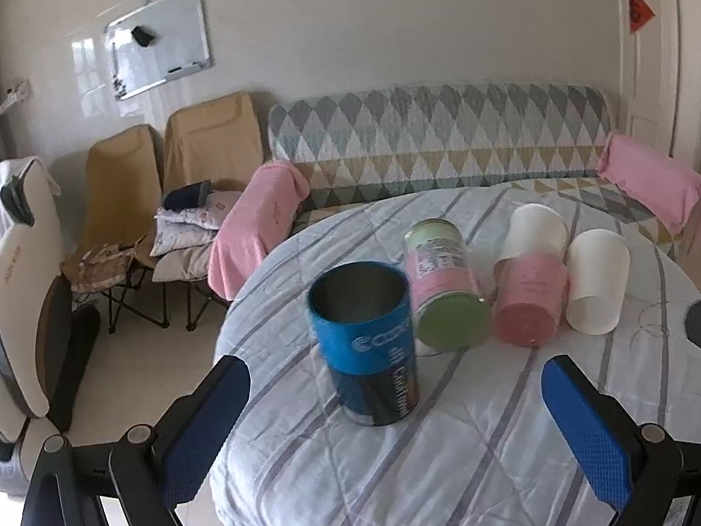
1. For my lab report, what is the width of the blue cup at (365, 348) (inches)?
Approx. 2.3 in
2. Which of the round cloth-covered table at (459, 482) and the patterned sofa at (442, 148) is at the greater distance from the camera?
The patterned sofa
3. Out of the blue cup at (365, 348) and the door at (654, 39), which one is the farther away?
The door
